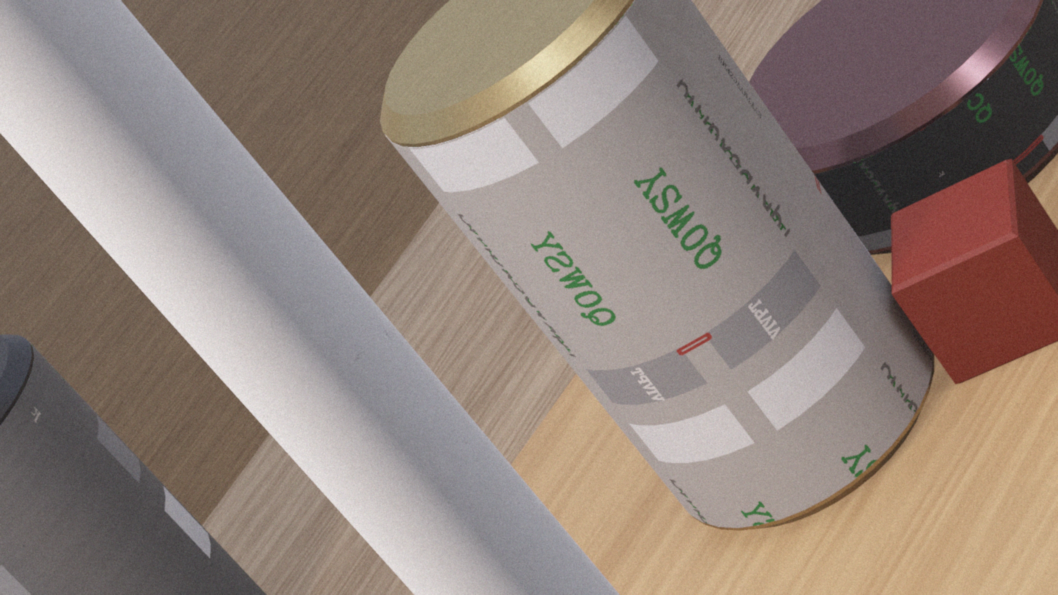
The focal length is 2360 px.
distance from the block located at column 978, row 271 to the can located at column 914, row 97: 6.3 centimeters
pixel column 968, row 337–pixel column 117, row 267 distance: 241.5 centimeters
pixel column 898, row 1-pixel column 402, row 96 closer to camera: pixel column 402, row 96
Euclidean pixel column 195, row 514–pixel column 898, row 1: 170.1 centimeters
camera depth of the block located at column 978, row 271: 48.9 centimeters
